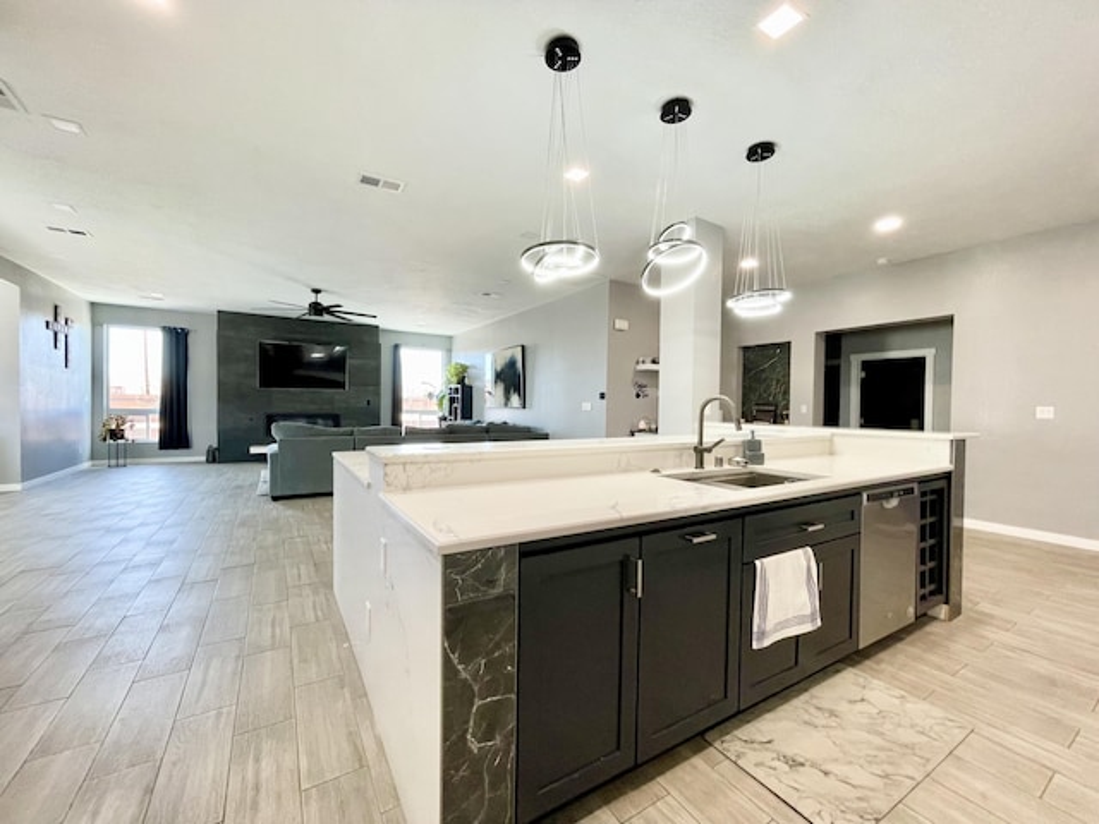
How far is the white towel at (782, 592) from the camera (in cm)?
170.7
